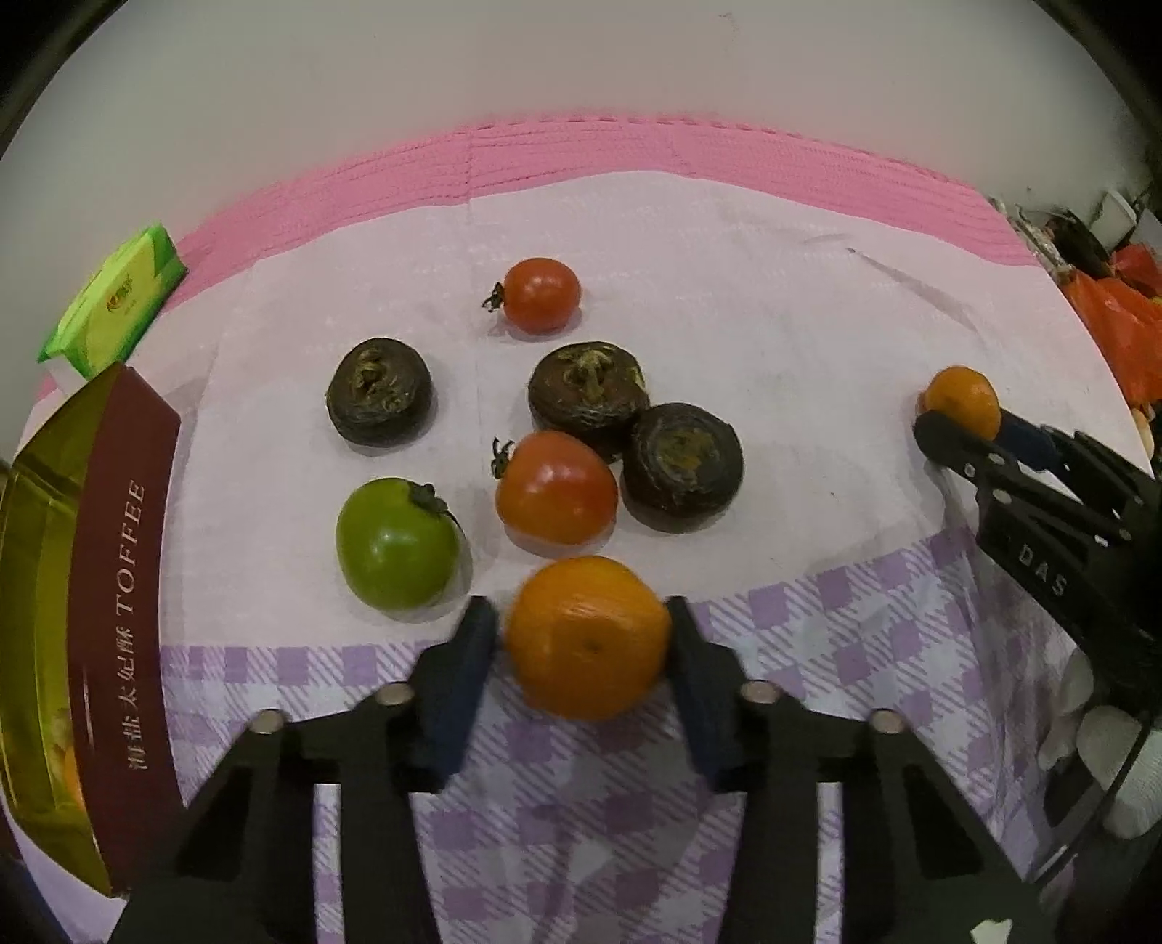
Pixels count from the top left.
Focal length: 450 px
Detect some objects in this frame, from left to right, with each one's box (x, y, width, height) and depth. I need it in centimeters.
dark brown mangosteen: [325, 338, 108, 109], 13.7 cm
green tomato: [336, 479, 123, 132], 10.5 cm
red tomato: [483, 257, 98, 76], 15.5 cm
red tomato: [493, 431, 125, 114], 11.6 cm
dark brown mangosteen: [528, 341, 121, 121], 13.4 cm
dark brown mangosteen: [623, 403, 121, 118], 12.6 cm

